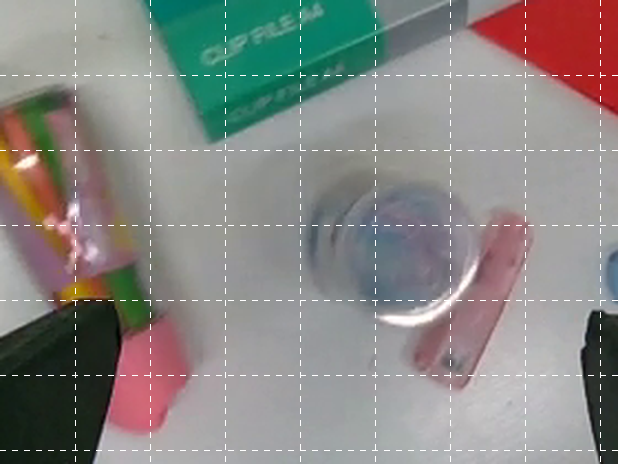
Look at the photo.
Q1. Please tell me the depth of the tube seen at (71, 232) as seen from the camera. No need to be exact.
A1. 314 millimeters

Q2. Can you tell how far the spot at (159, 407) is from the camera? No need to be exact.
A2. 331 millimeters

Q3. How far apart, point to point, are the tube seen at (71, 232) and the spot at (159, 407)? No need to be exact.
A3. 73 millimeters

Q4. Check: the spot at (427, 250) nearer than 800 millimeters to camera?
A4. Yes

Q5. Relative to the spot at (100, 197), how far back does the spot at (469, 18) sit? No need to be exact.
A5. 62 millimeters

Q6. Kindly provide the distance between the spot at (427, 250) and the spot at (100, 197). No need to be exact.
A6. 126 millimeters

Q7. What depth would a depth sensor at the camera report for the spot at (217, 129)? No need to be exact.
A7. 359 millimeters

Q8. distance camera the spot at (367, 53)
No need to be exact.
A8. 369 millimeters

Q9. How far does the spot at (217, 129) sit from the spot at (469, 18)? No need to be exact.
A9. 123 millimeters

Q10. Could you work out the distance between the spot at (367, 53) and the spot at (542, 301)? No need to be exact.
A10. 145 millimeters

